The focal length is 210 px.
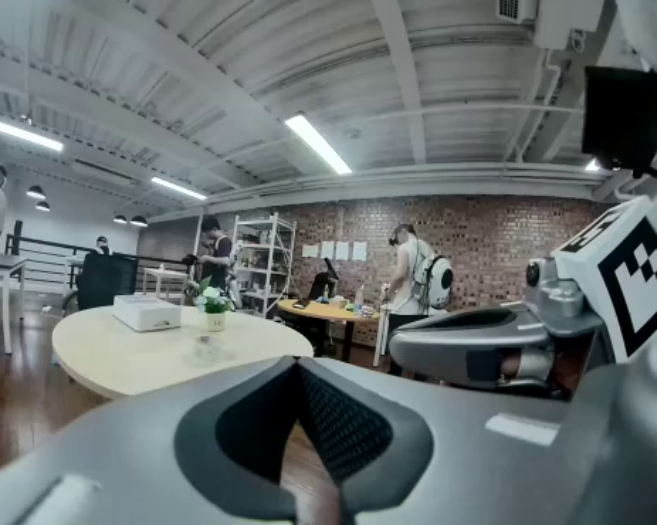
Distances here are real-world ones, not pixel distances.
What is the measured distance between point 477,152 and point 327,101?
2185 mm

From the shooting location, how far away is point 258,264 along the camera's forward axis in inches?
144.74

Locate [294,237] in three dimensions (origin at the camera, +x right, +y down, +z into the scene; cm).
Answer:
(-60.5, -44.6, 376.0)

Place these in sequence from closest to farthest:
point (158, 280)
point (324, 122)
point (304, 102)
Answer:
point (304, 102) → point (324, 122) → point (158, 280)

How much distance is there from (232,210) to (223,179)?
1.099 meters

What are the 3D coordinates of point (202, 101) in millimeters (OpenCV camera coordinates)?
(-1478, -1986, 1911)

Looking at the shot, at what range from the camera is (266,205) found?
410.7 centimetres

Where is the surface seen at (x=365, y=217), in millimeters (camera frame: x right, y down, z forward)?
(595, -706, 3367)

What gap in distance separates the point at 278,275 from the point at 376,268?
166.2 cm

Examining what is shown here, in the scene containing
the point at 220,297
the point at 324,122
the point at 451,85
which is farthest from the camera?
the point at 324,122

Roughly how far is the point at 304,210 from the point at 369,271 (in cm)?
161.1

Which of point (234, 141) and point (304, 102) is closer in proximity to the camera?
point (304, 102)

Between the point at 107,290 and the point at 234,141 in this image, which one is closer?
the point at 107,290

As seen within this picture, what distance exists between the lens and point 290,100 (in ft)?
6.642

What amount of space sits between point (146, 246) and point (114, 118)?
4.268m

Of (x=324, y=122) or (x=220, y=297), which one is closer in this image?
(x=220, y=297)

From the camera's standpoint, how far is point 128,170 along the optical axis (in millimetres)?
3097

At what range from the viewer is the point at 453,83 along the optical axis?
155.1cm

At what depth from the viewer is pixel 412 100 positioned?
1.632 metres

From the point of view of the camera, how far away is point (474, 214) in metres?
2.769

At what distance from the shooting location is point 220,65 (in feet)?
4.732

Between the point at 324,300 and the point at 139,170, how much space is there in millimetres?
4776

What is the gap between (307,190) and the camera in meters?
3.773
